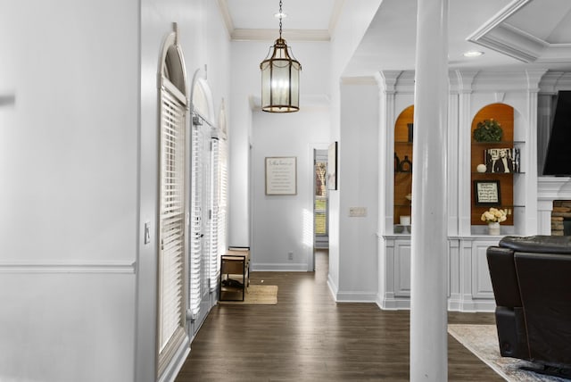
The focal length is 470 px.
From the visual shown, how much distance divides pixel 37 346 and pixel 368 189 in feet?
13.6

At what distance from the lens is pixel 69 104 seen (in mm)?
2457

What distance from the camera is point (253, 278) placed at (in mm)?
7258

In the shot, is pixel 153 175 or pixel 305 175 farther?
pixel 305 175

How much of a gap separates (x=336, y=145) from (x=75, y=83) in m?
3.96

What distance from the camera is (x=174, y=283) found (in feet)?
11.5

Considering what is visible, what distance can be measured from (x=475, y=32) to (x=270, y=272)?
5.09m

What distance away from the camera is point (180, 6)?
3451 mm

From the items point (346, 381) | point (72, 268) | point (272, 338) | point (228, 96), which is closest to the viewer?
point (72, 268)

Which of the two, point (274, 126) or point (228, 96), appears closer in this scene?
point (228, 96)

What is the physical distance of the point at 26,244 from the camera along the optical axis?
2.47m

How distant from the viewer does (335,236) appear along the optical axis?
6234mm

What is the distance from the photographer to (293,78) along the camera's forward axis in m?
4.91

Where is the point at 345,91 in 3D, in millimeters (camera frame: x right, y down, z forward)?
(735, -1214, 5785)

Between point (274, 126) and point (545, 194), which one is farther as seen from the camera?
point (274, 126)

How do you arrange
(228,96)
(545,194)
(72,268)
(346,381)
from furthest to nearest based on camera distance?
(228,96)
(545,194)
(346,381)
(72,268)

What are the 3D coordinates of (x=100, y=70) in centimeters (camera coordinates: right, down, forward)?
(-95, -62, 244)

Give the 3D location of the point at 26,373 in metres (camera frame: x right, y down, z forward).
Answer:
(-1.35, 0.95, 2.46)

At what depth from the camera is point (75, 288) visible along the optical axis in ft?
8.00

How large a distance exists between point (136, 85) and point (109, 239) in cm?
81

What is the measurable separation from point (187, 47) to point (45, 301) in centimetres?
223

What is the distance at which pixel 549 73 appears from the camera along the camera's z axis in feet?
17.8

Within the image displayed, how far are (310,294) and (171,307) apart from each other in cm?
303
